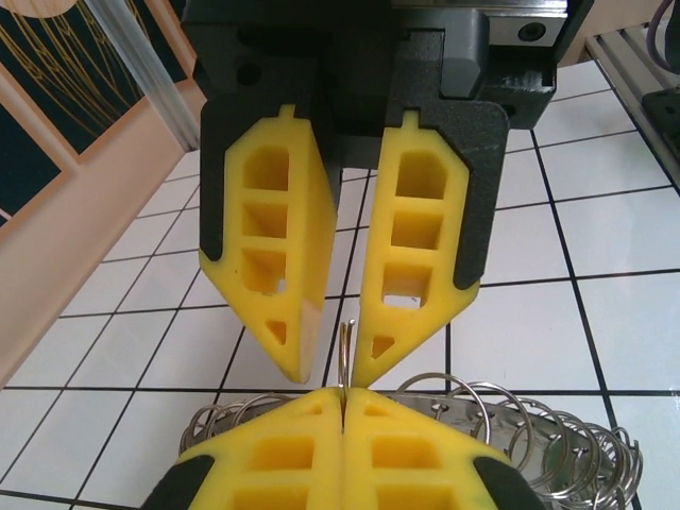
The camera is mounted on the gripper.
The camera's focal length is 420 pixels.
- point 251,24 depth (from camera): 95 millimetres
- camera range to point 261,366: 378 millimetres
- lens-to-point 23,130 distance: 571 millimetres
